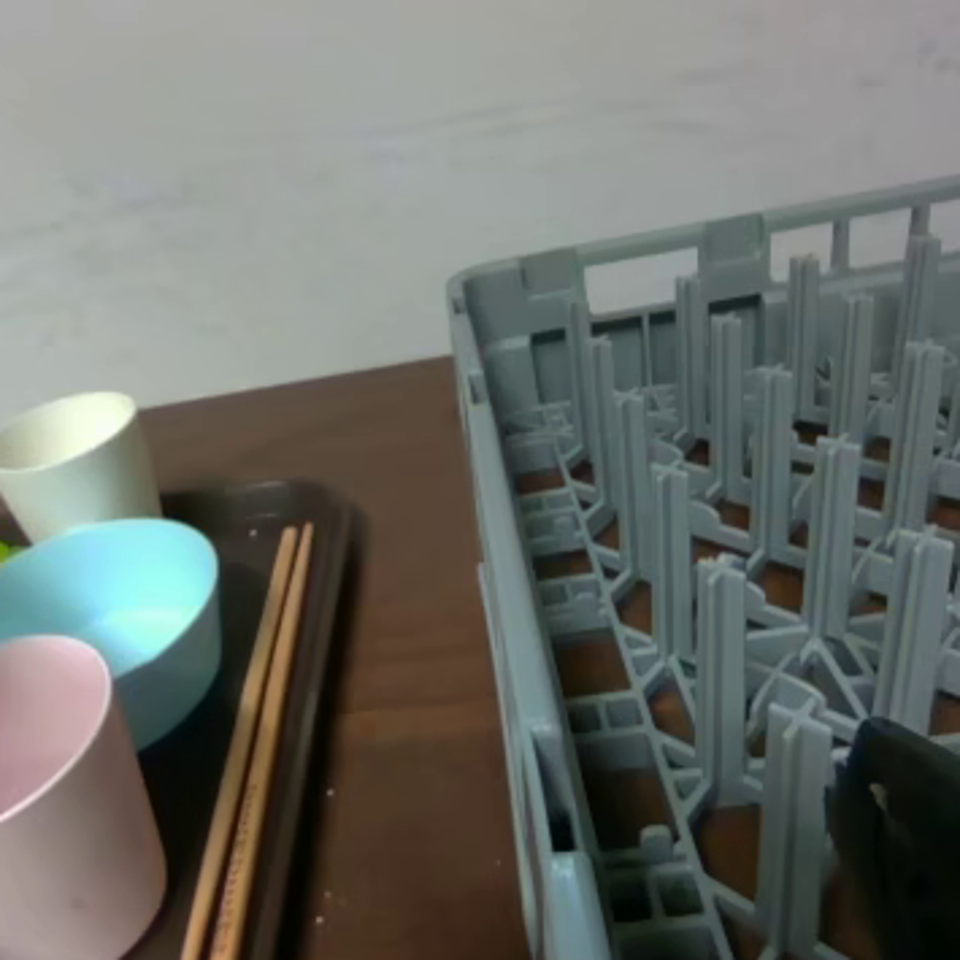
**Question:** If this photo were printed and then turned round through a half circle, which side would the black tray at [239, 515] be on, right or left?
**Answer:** Right

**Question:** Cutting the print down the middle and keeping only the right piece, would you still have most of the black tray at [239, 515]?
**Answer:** No

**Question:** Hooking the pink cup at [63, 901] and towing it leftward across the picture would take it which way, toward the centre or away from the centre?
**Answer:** Away from the centre

